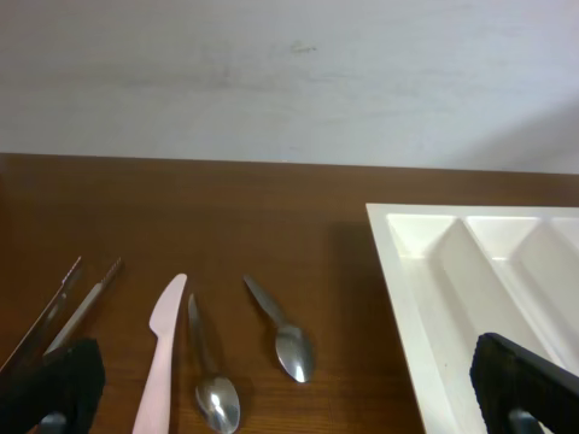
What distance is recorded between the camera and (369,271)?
39.2 centimetres

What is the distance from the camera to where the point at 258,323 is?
1.083 feet

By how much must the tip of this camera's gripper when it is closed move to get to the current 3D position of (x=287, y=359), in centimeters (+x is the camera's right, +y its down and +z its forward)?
(-0.1, 6.9, 18.7)

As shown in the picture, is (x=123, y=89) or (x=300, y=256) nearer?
(x=300, y=256)

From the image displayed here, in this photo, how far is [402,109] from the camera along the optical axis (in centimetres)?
56.8

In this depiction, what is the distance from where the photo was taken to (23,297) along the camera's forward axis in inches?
13.92

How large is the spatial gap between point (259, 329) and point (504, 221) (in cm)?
26.4

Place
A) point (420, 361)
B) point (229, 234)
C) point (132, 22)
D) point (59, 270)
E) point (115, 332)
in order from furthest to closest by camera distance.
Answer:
point (132, 22) > point (229, 234) > point (59, 270) > point (115, 332) > point (420, 361)

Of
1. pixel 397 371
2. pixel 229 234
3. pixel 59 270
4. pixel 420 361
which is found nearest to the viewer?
pixel 420 361

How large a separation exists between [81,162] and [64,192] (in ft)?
0.350

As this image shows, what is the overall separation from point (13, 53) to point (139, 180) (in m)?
0.263

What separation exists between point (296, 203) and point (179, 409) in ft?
0.988

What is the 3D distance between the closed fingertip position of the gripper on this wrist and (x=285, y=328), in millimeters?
214

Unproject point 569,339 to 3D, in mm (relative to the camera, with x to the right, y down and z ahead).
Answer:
(230, 100, 316)

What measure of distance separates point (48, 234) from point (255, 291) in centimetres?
25.8

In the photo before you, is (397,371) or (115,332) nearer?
(397,371)

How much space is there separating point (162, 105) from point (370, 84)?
31.0 cm

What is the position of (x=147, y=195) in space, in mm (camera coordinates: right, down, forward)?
(-189, -28, 523)

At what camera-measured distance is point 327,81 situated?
0.556 m

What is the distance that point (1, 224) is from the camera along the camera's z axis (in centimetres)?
45.7

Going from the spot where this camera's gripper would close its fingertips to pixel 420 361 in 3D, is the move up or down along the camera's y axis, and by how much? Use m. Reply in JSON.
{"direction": "down", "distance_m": 0.055}

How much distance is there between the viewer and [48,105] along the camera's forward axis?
0.602 meters

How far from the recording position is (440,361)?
29.6 cm

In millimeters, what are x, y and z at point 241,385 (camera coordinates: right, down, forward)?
(-34, 120, 278)

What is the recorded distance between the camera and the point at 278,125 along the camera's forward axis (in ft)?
1.946

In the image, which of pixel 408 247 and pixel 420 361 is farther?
pixel 408 247

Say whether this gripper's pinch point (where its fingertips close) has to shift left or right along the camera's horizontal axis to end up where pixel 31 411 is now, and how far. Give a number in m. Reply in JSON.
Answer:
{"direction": "left", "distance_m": 0.046}
